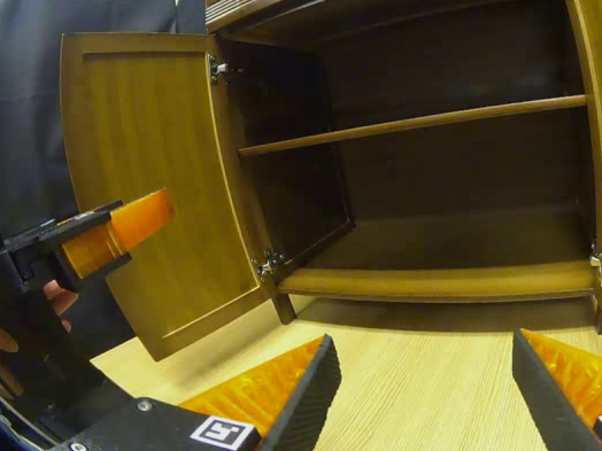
Verify: the surface at (x=461, y=101) has smaller depth from the camera than the surface at (x=411, y=233). (Y/N)
Y
Which one is deeper in the image, the surface at (x=352, y=228) or the surface at (x=499, y=225)?
surface at (x=352, y=228)
In this picture, how far from the camera is the surface at (x=125, y=35)? (in cm) A rough figure will do. Just the number.
47
Between the surface at (x=326, y=253) and the surface at (x=255, y=180), which is at greater depth?
surface at (x=326, y=253)
Distance from the surface at (x=499, y=225) to the surface at (x=352, y=228)? (in cm) A rough figure will do. Just the number.
40
